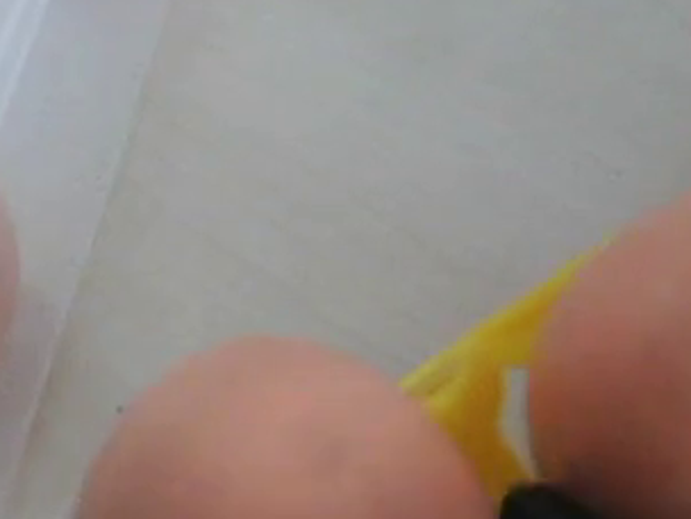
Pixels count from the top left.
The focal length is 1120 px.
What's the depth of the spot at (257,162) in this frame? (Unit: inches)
8.2
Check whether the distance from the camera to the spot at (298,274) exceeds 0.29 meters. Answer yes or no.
No.
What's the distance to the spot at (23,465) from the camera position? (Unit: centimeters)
18.0
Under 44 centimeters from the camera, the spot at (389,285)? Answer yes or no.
Yes.
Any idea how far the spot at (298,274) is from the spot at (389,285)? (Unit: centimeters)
1.6
